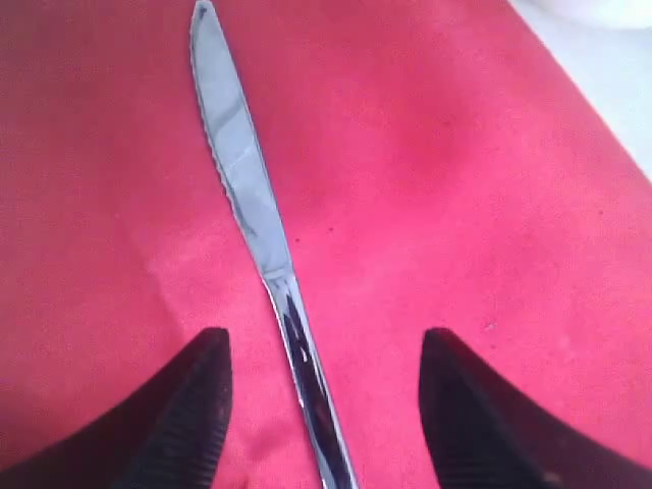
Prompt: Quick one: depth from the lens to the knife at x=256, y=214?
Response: Looks like 167 millimetres.

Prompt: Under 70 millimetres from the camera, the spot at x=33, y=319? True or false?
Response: false

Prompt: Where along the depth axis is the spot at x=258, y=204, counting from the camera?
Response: Roughly 167 millimetres.

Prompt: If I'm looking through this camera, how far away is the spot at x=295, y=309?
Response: 161 millimetres.

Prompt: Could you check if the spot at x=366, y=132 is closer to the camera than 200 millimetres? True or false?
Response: true

